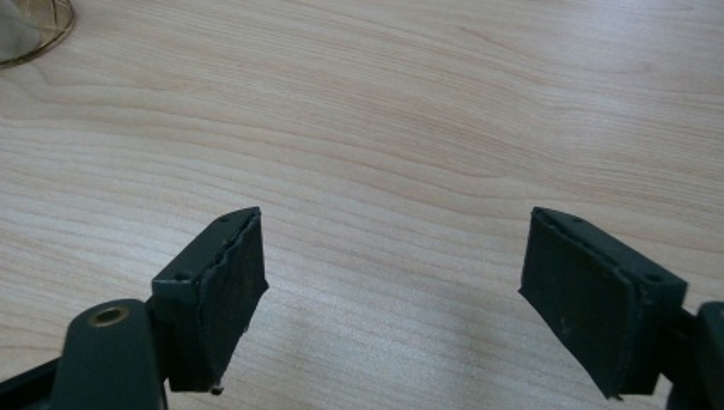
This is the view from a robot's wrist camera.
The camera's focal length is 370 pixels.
Query: Depth to point [509, 310], please.
Result: 125 millimetres
Query: Pick the farther one: point [204, 294] or point [393, 197].
Result: point [393, 197]
Query: Is point [564, 303] or is point [75, 45] the farther one from the camera?
Result: point [75, 45]
Query: Is point [115, 46] less than 500 millimetres out from the lens? Return a boolean.
Result: true
Query: Point [554, 46] — depth?
Result: 196 millimetres
Query: Taking depth into account, what's the distance between point [564, 303] and point [554, 46]?
Result: 167 millimetres
